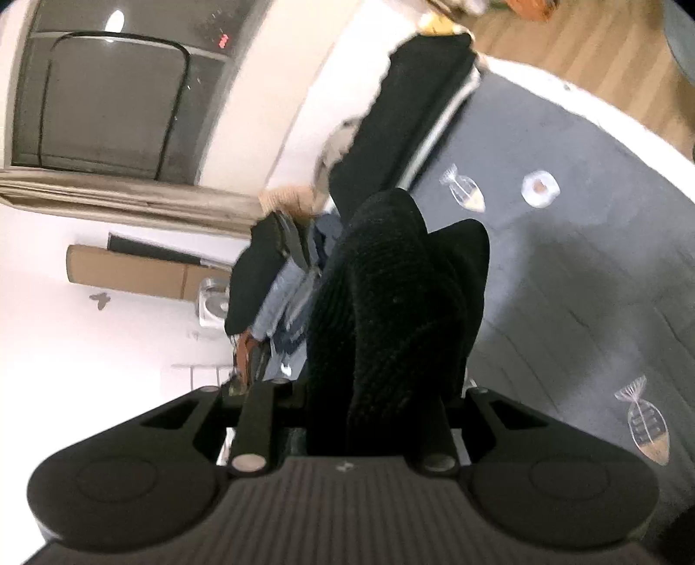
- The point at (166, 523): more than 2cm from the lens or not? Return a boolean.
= true
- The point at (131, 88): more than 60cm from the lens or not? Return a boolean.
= true
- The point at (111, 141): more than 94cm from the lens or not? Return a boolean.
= true
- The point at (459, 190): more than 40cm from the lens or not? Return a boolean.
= true
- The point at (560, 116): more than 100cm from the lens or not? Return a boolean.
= false
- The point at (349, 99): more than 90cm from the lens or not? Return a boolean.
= true
